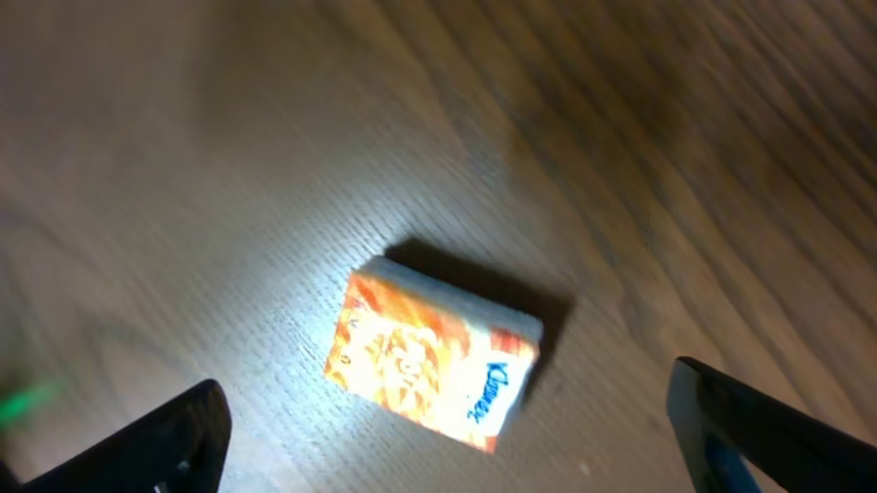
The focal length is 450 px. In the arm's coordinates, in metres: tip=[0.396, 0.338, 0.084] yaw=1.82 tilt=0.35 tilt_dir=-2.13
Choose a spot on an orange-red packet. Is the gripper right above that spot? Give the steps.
Orange-red packet: pixel (433, 354)
Spot straight below the gripper: (485, 303)
Offset right in the image ≈ -0.017 m
Offset up in the image ≈ -0.017 m
Image right, in the arm's axes = (cos(yaw), sin(yaw)) = (cos(1.82), sin(1.82)) = (-0.247, 0.969)
Image up, in the arm's axes = (-sin(yaw), cos(yaw)) = (-0.969, -0.247)
Move = offset right · image right + offset up · image up = -0.017 · (-0.247, 0.969) + (-0.017) · (-0.969, -0.247) = (0.021, -0.012) m
Target = tip + move = (0.396, 0.338) + (0.021, -0.012) = (0.417, 0.326) m
Length of the move = √(0.021² + (-0.012)²) = 0.024 m
Lined up (within 0.02 m)? 0.024 ≥ 0.02, so no
